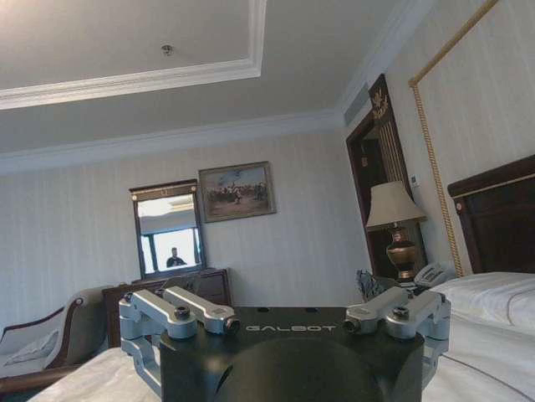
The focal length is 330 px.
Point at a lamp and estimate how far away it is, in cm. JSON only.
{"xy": [393, 205], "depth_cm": 232.0}
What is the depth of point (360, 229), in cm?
372.4
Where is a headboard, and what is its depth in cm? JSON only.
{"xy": [495, 200], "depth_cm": 167.4}
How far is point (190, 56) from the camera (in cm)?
267.5
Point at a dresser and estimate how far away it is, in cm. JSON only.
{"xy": [211, 280], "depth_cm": 308.6}
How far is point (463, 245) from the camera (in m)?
2.039
